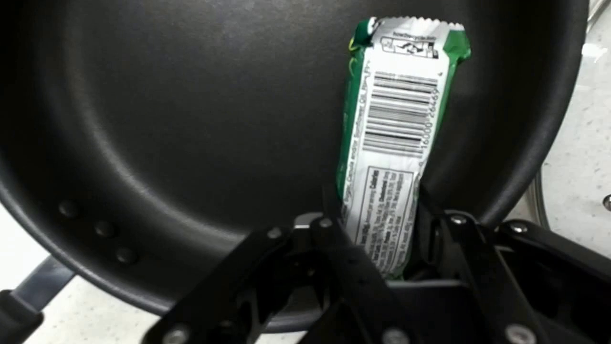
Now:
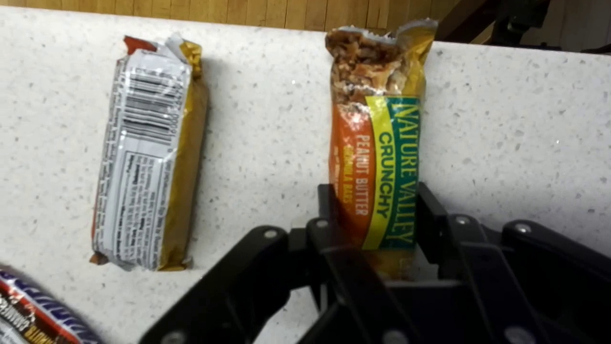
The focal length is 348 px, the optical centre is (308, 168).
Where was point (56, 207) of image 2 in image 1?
out of view
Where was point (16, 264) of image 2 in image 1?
out of view
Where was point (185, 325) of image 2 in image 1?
on the gripper
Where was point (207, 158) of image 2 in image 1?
out of view
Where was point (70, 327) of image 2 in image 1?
out of view
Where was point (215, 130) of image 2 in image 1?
out of view
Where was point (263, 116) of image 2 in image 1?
out of view
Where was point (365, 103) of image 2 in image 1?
out of view
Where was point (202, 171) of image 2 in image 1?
out of view
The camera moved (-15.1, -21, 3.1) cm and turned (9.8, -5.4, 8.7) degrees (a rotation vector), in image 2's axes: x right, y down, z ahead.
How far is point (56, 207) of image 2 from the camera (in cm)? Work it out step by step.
Same point in image 1: out of view, so can't triangulate
Depth ≈ 19.5 cm
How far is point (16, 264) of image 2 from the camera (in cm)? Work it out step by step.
Same point in image 1: out of view, so can't triangulate
Depth ≈ 20.1 cm
